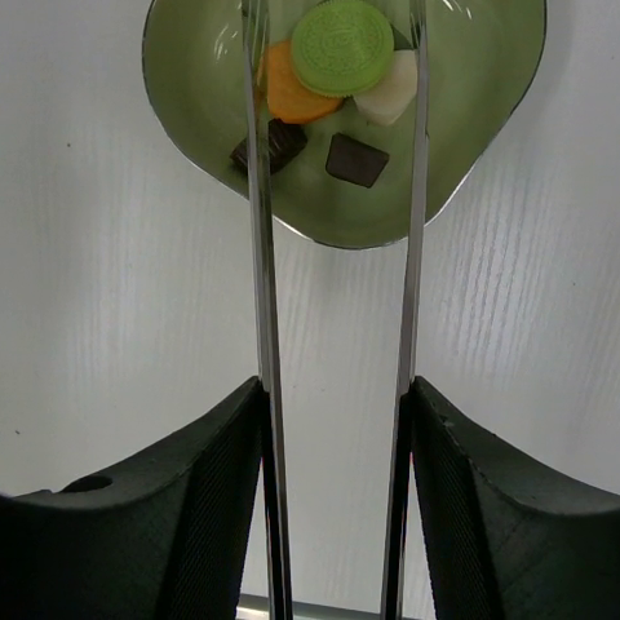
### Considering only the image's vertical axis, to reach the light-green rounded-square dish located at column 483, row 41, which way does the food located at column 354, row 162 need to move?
up

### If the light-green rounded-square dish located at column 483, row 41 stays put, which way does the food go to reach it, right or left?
right

